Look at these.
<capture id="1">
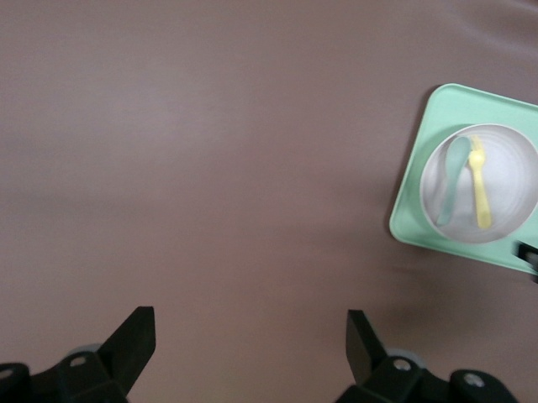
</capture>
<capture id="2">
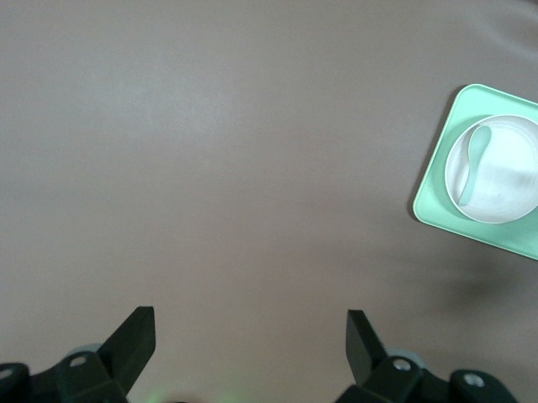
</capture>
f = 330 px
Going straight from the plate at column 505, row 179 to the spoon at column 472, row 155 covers 0.079m.
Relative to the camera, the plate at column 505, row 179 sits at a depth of 0.601m.
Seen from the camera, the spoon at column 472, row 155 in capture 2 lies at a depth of 0.595m.
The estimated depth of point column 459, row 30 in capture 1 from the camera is 0.507m.
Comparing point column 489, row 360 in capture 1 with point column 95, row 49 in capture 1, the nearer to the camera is point column 95, row 49 in capture 1.
